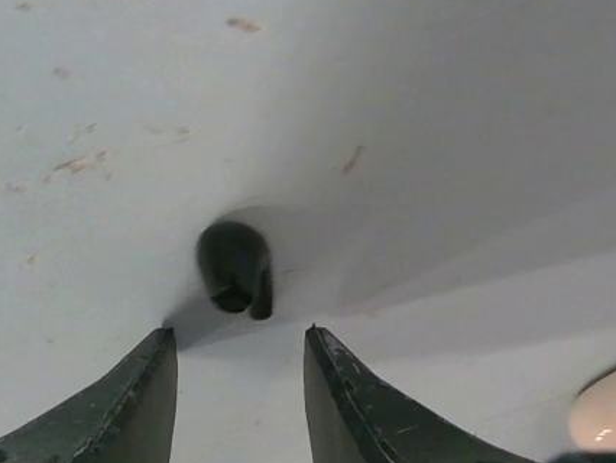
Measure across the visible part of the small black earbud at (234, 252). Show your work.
Real size ≈ 2.0 cm
Edge pixels: (234, 220), (234, 313)
Apparent size = 313 − 220 = 93 px
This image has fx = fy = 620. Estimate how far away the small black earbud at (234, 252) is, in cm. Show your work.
Distance from the camera = focal length × real size / apparent size = 620 × 2.0 / 93 = 13.3 cm
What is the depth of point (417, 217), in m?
0.14
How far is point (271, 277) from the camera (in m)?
0.14
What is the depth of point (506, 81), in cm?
12.2
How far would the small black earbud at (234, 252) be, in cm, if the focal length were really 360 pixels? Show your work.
Distance from the camera = focal length × real size / apparent size = 360 × 2.0 / 93 = 7.7 cm
